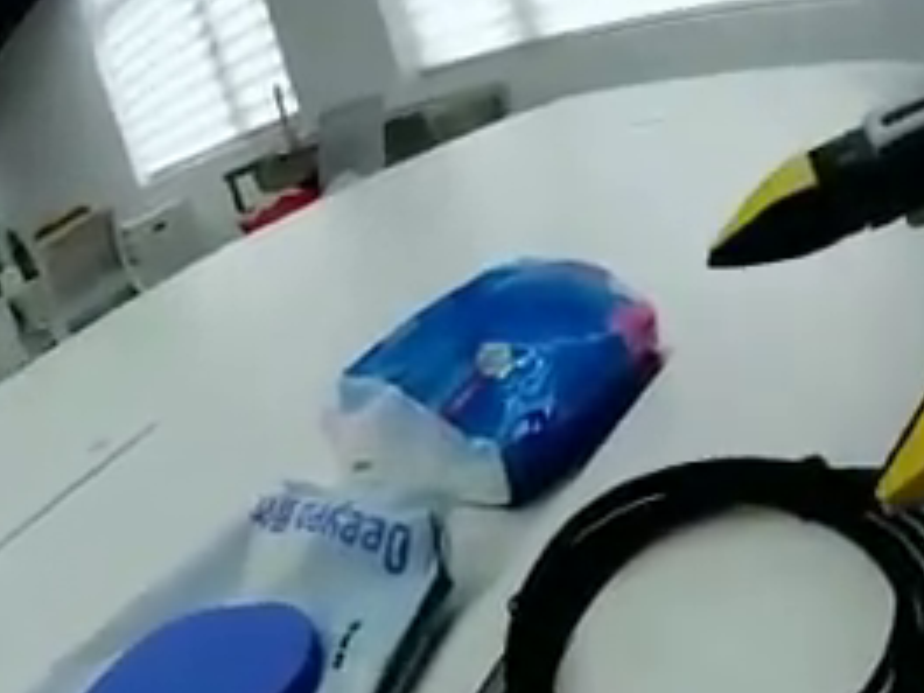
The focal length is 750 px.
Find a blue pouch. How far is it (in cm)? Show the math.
Pixel: (505, 383)
Opposite edges: (437, 302), (565, 473)
Size in pixels = √((565 − 437)² + (473 − 302)²) = 214 px
Physical size ≈ 8.9 cm
Depth = focal length × physical size ÷ size in pixels = 750 × 8.9 ÷ 214 = 31.2 cm
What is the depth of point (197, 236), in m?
3.094
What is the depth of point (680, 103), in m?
1.155
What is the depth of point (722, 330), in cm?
36.6
